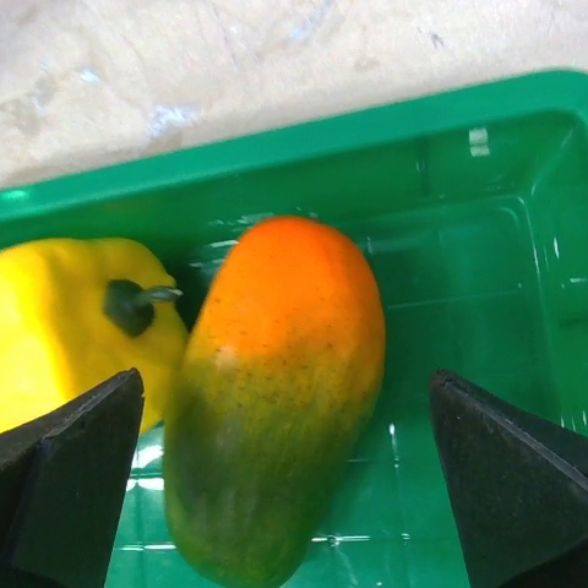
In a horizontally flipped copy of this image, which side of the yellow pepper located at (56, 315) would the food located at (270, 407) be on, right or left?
left

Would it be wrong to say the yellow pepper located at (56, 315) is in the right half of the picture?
yes

